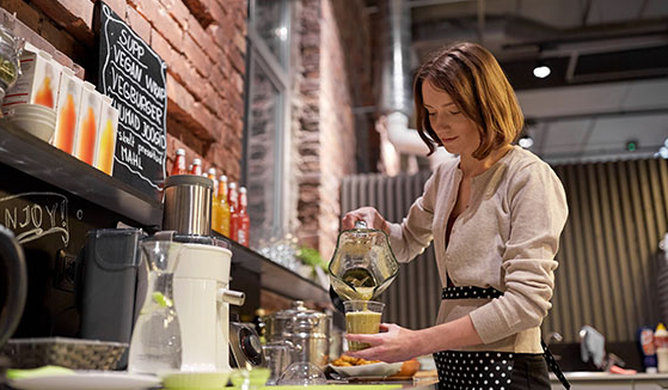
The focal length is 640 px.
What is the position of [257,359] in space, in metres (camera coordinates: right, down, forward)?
(-0.21, 0.46, 1.77)

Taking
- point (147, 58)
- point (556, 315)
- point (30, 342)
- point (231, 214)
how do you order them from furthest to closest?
point (556, 315), point (231, 214), point (147, 58), point (30, 342)

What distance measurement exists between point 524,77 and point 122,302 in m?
6.09

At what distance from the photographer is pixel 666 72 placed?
6.40m

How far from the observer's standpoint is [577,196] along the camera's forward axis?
16.9ft

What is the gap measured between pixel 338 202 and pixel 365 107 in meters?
2.03

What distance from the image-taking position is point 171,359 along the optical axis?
3.74 feet

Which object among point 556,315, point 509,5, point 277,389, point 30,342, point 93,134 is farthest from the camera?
point 509,5

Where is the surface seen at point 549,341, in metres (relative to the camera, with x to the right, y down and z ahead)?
(1.59, 1.08, 4.71)

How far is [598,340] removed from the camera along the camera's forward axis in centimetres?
437

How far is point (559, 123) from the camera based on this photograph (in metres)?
8.45

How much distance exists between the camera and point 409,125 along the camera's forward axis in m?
6.68

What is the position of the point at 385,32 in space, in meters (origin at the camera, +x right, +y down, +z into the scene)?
(0.45, -1.43, 5.65)

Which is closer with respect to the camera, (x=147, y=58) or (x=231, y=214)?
(x=147, y=58)

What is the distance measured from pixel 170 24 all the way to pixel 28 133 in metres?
1.26

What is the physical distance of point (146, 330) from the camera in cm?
115

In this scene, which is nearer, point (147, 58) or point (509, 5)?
point (147, 58)

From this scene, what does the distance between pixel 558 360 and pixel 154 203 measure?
375cm

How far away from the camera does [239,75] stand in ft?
10.1

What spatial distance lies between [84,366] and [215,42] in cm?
199

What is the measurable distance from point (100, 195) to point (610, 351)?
163 inches

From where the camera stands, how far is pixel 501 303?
1.36 m

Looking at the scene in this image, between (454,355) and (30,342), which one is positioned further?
(454,355)
